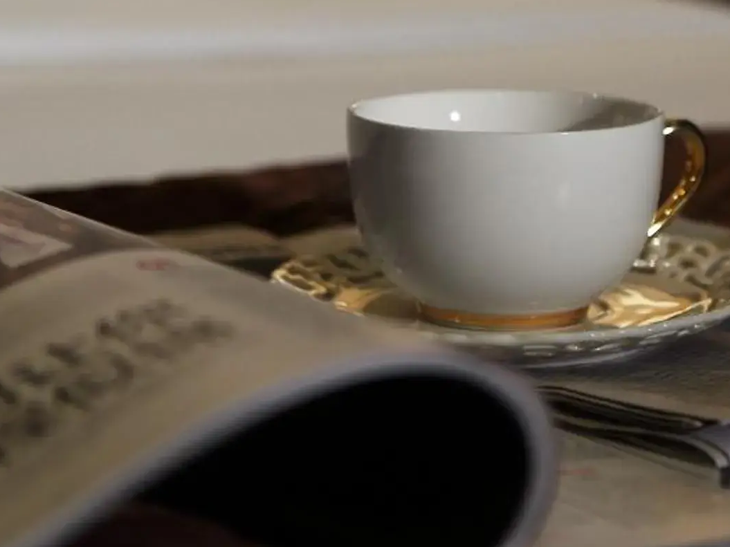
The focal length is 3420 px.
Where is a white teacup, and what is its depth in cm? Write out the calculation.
Position in the image: (513, 196)
Opposite edges: (355, 200), (695, 187)
Size in pixels = √((695 − 355)² + (200 − 187)²) = 340 px
Actual size ≈ 10.4 cm
Distance = focal length × actual size ÷ size in pixels = 3420 × 10.4 ÷ 340 = 104.6 cm
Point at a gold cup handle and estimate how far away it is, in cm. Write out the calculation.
Position in the image: (683, 183)
Opposite edges: (650, 264), (693, 123)
Size in pixels = √((693 − 650)² + (264 − 123)²) = 147 px
Actual size ≈ 4.8 cm
Distance = focal length × actual size ÷ size in pixels = 3420 × 4.8 ÷ 147 = 111.7 cm
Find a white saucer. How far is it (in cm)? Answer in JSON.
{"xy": [610, 316], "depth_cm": 105.2}
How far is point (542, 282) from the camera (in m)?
1.04
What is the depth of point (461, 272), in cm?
104.0
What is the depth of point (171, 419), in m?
0.84
